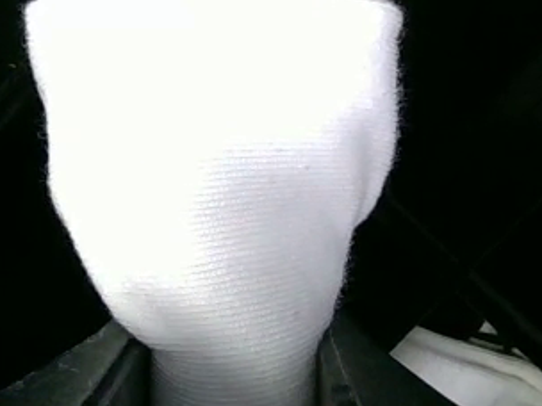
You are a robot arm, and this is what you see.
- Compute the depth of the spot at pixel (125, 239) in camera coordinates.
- 100 mm
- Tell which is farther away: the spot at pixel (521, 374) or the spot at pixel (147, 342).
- the spot at pixel (521, 374)
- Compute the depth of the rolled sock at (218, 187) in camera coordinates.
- 97 mm
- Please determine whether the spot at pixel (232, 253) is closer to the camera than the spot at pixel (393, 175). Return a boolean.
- true
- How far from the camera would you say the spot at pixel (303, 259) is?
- 103 mm
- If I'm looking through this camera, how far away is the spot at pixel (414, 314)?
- 142 mm
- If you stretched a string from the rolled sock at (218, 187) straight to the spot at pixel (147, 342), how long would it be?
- 27 mm
